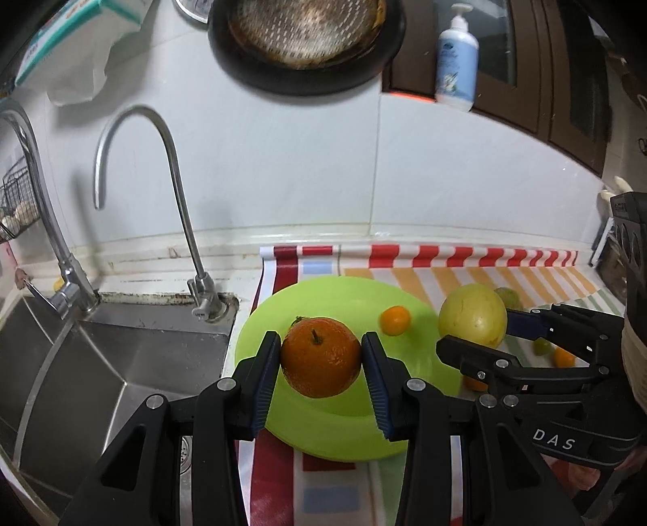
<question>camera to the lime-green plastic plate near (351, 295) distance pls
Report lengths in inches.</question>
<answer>11.6 in</answer>
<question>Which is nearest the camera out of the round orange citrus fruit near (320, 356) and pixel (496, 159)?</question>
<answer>The round orange citrus fruit near (320, 356)</answer>
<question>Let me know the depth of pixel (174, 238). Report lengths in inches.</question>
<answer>13.2 in</answer>
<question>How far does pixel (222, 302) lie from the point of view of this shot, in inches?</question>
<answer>12.5 in</answer>
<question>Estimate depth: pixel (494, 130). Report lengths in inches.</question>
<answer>9.8 in</answer>
